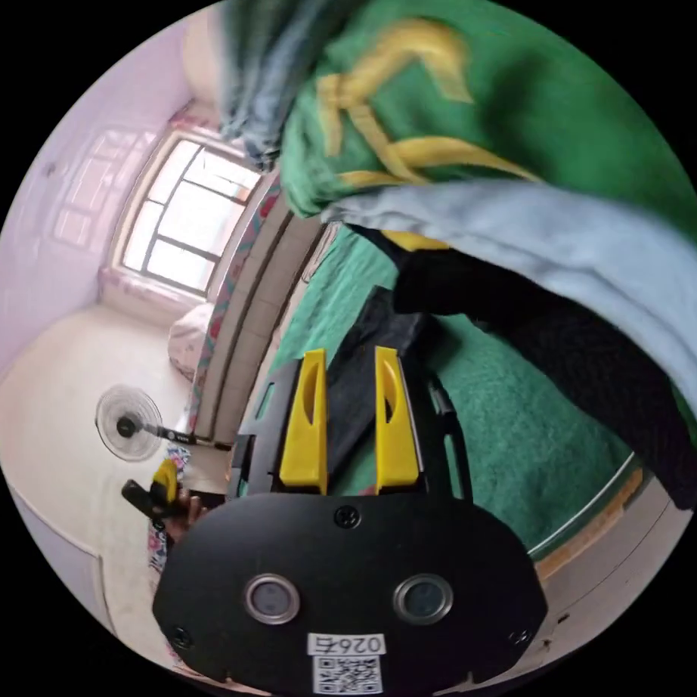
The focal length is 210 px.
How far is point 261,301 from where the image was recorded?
159.0 cm

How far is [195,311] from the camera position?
3.04 m

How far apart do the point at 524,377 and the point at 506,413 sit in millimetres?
42

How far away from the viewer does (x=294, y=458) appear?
65mm

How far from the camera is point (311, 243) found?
155.9 cm

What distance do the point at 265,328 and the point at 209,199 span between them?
346.1cm

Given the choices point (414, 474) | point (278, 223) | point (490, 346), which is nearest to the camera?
point (414, 474)

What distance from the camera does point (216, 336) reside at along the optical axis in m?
1.54

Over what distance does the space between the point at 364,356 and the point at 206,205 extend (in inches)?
180.69

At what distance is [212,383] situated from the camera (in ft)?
5.47

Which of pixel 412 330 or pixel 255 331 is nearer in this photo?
pixel 412 330

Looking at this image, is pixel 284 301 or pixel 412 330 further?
pixel 284 301

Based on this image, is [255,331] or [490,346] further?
[255,331]

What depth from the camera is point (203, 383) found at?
163.1 cm

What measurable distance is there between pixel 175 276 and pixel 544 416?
4884 mm

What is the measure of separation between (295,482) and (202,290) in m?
4.66

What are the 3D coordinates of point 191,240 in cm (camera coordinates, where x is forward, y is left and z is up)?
(311.0, 293.7, 203.9)

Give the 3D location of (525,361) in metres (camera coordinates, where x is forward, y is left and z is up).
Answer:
(0.178, -0.186, -0.012)

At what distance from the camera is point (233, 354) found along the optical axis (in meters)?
1.65

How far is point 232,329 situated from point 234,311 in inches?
5.63

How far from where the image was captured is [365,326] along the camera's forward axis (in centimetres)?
36.7

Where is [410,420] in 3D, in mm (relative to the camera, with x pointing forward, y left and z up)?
(76, -23, -27)

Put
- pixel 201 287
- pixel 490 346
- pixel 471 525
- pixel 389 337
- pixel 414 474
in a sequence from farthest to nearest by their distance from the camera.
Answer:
pixel 201 287, pixel 389 337, pixel 490 346, pixel 414 474, pixel 471 525
